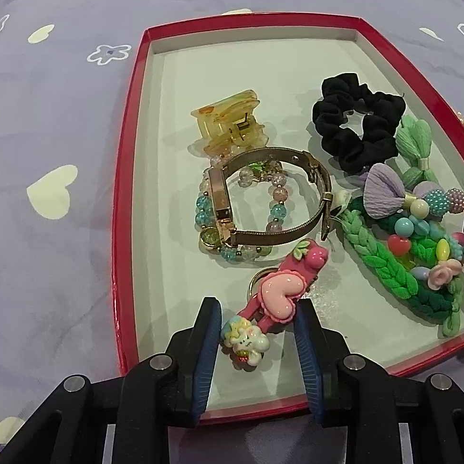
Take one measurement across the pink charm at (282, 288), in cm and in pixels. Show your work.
Actual size ≈ 4.2 cm
Endpoints: (258, 326), (314, 242)
Size in pixels = √((314 - 258)² + (326 - 242)²) = 101 px
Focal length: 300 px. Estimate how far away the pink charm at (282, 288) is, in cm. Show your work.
Depth = focal length · actual size / size in pixels = 300 · 4.2 / 101 = 12.5 cm
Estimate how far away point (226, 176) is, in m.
0.147
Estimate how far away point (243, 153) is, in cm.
15.0
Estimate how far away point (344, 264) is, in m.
0.139
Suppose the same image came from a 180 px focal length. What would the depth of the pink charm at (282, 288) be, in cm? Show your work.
Depth = focal length · actual size / size in pixels = 180 · 4.2 / 101 = 7.5 cm
